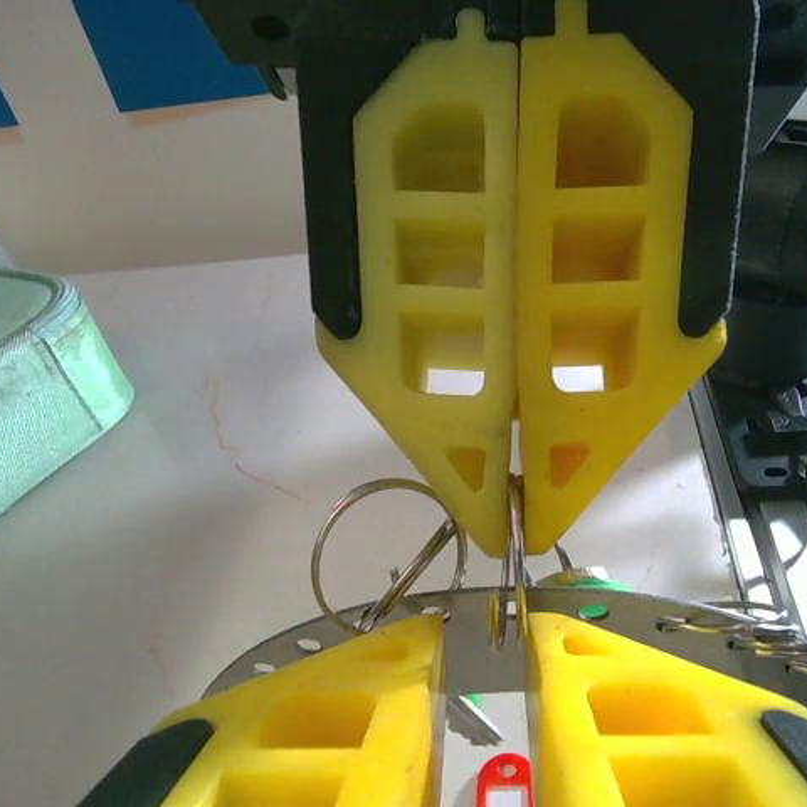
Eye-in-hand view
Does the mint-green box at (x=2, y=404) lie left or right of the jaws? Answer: Left.
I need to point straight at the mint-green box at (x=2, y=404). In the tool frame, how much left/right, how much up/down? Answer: Left 0.273 m / down 0.091 m.
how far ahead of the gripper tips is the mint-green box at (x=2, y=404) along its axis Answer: ~0.265 m.
